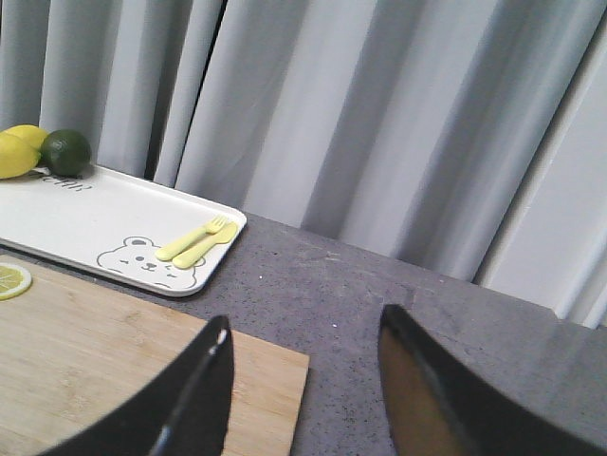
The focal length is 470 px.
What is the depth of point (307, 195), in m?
0.771
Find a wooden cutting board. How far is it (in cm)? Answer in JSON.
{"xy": [82, 344], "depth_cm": 39.1}
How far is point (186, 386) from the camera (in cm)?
8.0
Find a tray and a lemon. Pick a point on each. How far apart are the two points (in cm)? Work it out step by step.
Tray: pixel (101, 222), depth ≈ 60.6 cm
Lemon: pixel (20, 157), depth ≈ 63.1 cm
Gap across the image ≈ 14.7 cm
Depth gap = 63.1 − 60.6 = 2.5 cm
Total distance = √(gap across the image² + depth gap²) = √(14.7² + 2.5²) = 14.9 cm
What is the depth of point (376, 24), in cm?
66.6
